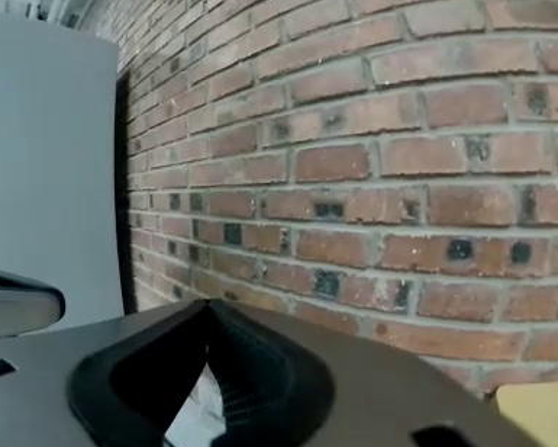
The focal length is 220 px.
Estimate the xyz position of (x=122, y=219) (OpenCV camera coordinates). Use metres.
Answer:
(-0.535, 0.001, 0.631)

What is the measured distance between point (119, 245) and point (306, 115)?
2.505ft

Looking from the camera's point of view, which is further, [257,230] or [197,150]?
[197,150]

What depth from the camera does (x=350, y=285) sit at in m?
0.328

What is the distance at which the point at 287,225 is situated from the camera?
36.0 cm

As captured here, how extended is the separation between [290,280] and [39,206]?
1.977 ft

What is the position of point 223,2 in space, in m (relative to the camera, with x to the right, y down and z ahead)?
(-0.084, -0.480, 0.328)

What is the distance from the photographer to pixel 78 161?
406mm

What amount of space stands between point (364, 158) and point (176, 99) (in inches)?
17.22

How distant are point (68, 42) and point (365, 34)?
0.732 m

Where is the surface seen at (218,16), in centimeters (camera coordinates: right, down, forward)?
(-10.1, -44.8, 34.2)

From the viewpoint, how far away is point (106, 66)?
41.5 centimetres

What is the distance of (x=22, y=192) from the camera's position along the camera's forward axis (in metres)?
0.281

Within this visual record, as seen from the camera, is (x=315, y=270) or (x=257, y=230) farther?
(x=257, y=230)

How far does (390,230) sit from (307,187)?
0.128m

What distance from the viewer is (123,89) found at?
1.803 feet

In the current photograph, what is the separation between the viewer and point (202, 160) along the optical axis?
424mm

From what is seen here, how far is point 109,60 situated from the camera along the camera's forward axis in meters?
0.418

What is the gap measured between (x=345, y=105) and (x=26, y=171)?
0.684 m

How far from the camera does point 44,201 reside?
13.21 inches

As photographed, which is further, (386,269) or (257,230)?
(257,230)
